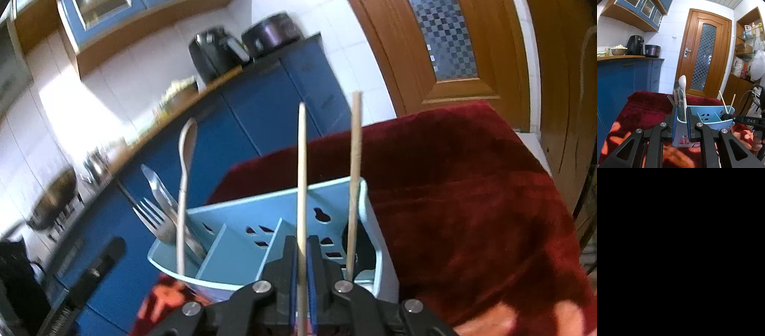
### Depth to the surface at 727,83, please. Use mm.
1191 mm.

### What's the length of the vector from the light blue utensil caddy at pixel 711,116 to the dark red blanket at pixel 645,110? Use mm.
254 mm.

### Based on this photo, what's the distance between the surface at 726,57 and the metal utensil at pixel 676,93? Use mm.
1433 mm.

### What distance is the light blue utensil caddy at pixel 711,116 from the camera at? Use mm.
223 mm.

